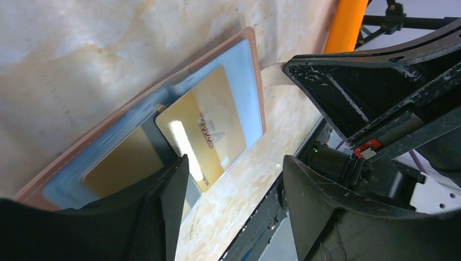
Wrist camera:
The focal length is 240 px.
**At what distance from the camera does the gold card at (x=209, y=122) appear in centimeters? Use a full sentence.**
The estimated depth of the gold card at (x=209, y=122) from the camera is 15.9 cm.

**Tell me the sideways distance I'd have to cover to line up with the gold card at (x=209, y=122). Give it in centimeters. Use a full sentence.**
Compared with the fingertips, the gold card at (x=209, y=122) sits off to the side by 1.7 cm to the left.

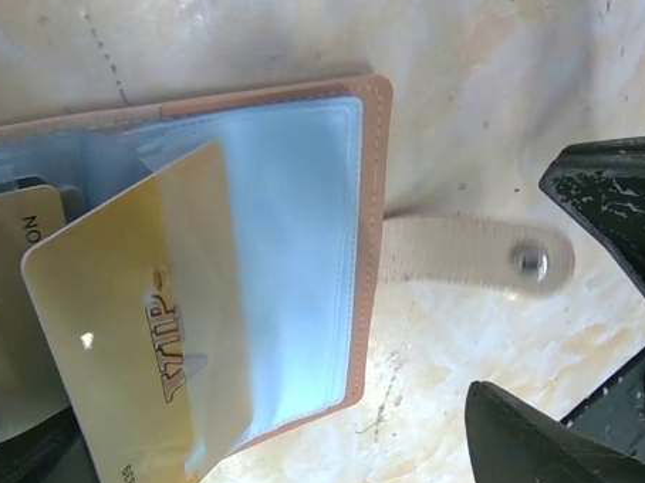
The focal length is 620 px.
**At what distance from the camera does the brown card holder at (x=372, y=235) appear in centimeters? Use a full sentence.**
The estimated depth of the brown card holder at (x=372, y=235) from the camera is 17.5 cm.

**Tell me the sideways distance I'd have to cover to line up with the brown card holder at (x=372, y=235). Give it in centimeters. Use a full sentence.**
Compared with the fingertips, the brown card holder at (x=372, y=235) sits off to the side by 2.2 cm to the right.

